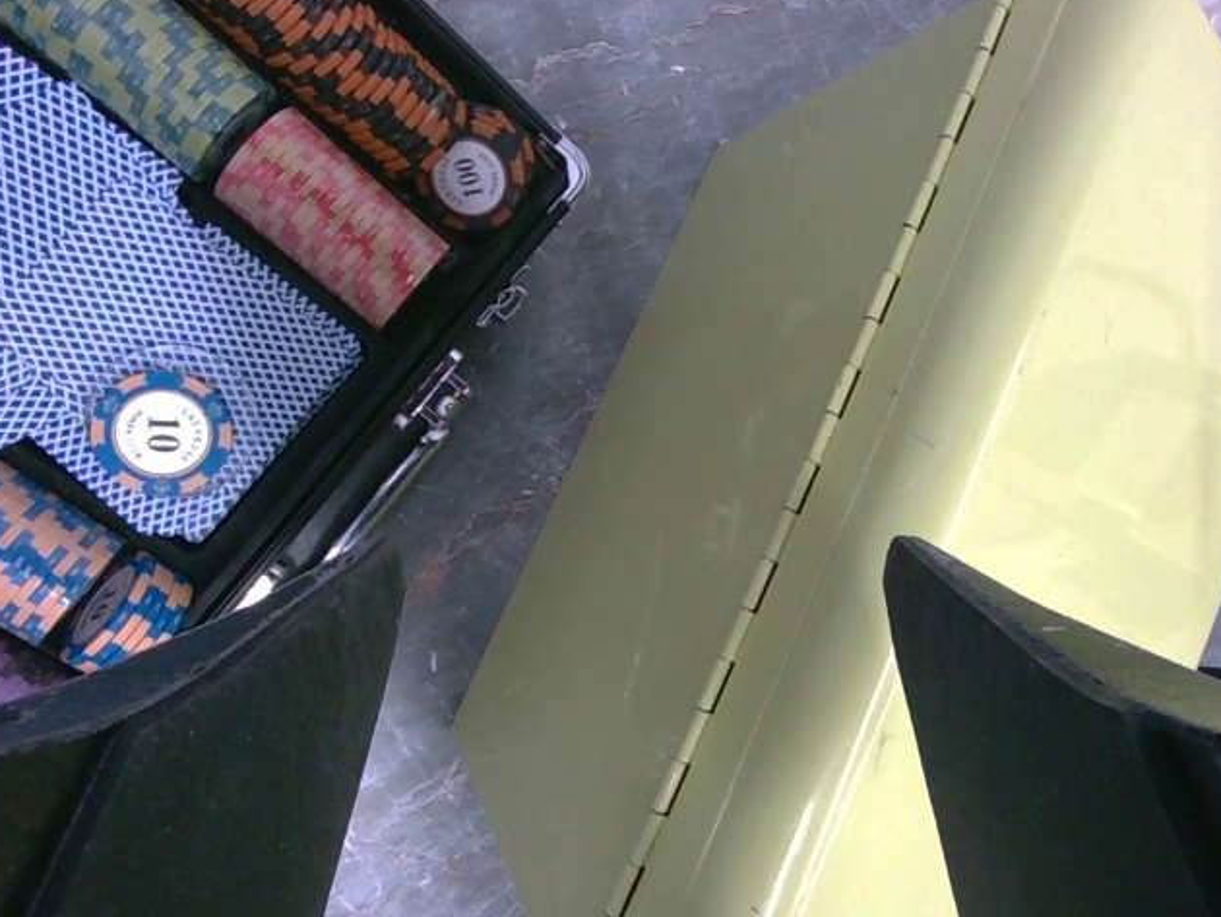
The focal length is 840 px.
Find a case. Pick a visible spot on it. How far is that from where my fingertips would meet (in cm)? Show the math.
Where the fingertips would meet: pixel (641, 559), depth ~ 14.9 cm
Case: pixel (979, 326), depth ~ 18.7 cm
Forward = object depth - fingertip depth = 18.7 - 14.9 = 3.8 cm
Right of the fingertips ~ 7.5 cm
Down from the fingertips ~ -4.7 cm
Straight-line distance = sqrt(forward**2 + right**2 + down**2) = sqrt(3.8**2 + 7.5**2 + (-4.7)**2) = 9.6 cm
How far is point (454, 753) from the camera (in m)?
0.345
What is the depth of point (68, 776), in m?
0.063
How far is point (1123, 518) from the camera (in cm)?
21.4
